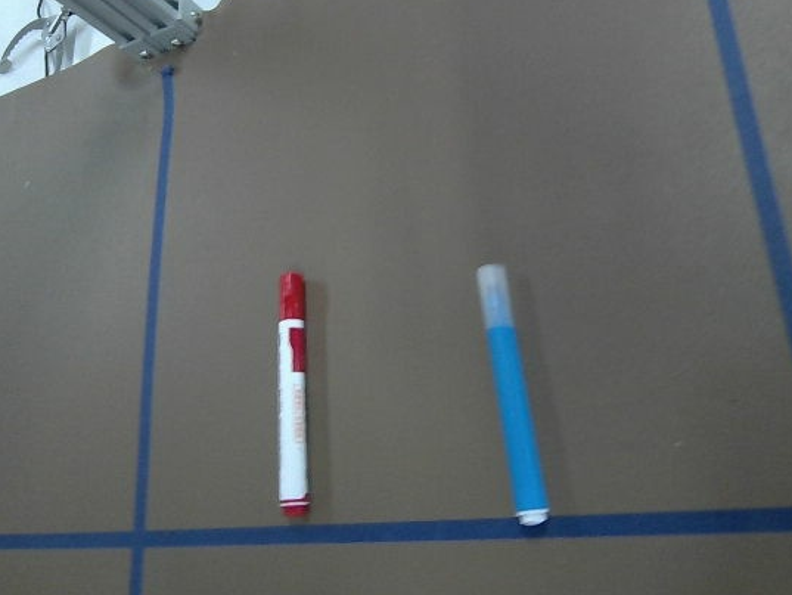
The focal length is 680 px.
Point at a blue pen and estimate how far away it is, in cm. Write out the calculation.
Location: (525, 465)
Endpoints: (491, 265), (534, 524)
Apparent size = √((534 − 491)² + (524 − 265)²) = 263 px
Actual size ≈ 13.2 cm
Depth = focal length × actual size ÷ apparent size = 680 × 13.2 ÷ 263 = 34.1 cm
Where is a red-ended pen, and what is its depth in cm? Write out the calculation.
Location: (292, 340)
Endpoints: (291, 272), (294, 515)
Apparent size = √((294 − 291)² + (515 − 272)²) = 243 px
Actual size ≈ 14.4 cm
Depth = focal length × actual size ÷ apparent size = 680 × 14.4 ÷ 243 = 40.3 cm
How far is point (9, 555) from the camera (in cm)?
47.8
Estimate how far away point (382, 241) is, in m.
0.420
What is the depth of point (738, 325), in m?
0.321
